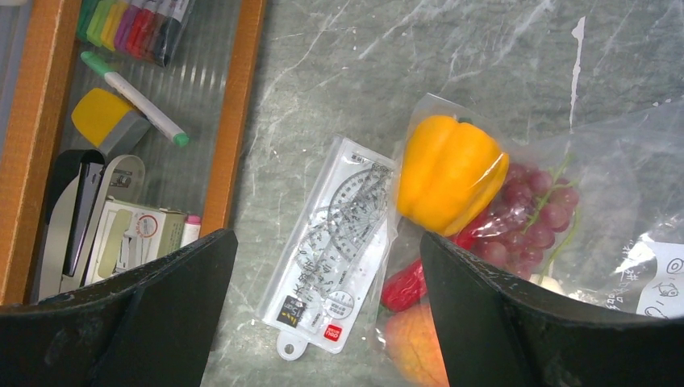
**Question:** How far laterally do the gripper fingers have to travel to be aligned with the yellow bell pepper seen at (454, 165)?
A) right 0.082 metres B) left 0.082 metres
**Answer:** A)

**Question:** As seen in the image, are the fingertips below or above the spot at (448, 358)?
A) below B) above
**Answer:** B)

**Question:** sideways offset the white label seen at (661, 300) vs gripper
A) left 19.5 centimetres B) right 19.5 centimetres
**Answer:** B)

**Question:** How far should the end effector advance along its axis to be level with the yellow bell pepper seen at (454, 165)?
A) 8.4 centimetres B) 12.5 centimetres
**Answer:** A)

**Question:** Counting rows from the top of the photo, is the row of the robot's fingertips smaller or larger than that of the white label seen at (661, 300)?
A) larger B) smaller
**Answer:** B)

